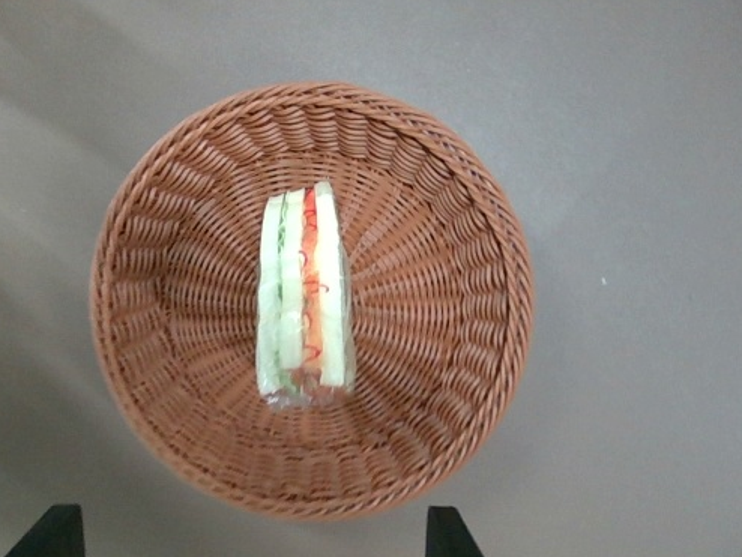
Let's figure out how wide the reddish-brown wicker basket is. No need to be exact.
About 290 mm
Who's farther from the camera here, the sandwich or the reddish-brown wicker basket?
The reddish-brown wicker basket
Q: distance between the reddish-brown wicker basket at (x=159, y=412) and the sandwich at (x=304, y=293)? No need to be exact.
About 155 mm
